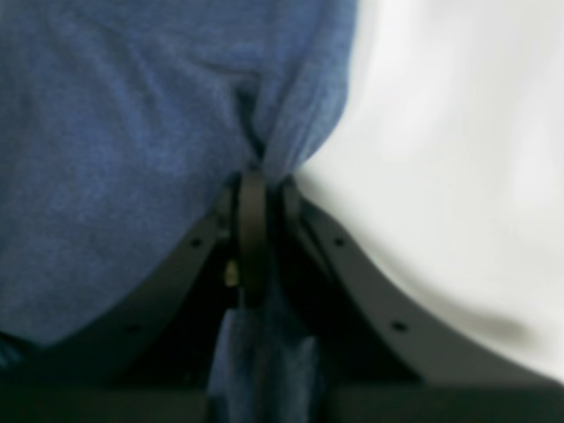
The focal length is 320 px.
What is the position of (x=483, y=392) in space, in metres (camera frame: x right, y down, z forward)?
(0.025, 0.022, 0.040)

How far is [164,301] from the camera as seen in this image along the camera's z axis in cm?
6.4

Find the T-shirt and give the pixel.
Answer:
[98,146]

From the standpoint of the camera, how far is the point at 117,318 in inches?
2.33

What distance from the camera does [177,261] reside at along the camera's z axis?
7.8cm

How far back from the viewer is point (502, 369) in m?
0.051

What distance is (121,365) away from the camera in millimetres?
48

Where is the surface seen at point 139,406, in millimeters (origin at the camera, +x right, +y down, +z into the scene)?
(-18, 24, 39)

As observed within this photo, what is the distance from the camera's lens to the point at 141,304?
6.4 cm

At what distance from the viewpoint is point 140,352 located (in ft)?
0.169

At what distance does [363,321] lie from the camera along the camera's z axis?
6.1 centimetres
